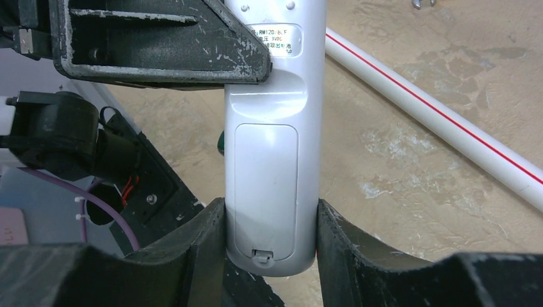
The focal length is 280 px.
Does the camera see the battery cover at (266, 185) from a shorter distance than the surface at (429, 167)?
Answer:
yep
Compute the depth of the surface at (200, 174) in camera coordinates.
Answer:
It's about 35.9cm away.
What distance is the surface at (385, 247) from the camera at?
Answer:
8.2cm or so.
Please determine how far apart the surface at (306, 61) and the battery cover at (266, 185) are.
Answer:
They're about 5.4cm apart.
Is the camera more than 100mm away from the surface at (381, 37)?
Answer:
yep
